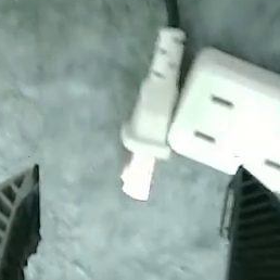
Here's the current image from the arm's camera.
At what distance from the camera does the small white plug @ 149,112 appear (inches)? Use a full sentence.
In this image, the depth of the small white plug @ 149,112 is roughly 5.9 inches.
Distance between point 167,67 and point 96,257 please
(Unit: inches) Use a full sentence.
Measured in 3D, the distance from point 167,67 to point 96,257 is 3.4 inches.
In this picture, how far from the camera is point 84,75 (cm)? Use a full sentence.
Looking through the camera, point 84,75 is about 16.9 centimetres away.
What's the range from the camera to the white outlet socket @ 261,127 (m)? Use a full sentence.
The white outlet socket @ 261,127 is at a depth of 0.145 metres.
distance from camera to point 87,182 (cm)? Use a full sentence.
Point 87,182 has a depth from the camera of 18.5 centimetres.
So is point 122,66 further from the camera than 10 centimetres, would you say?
Yes
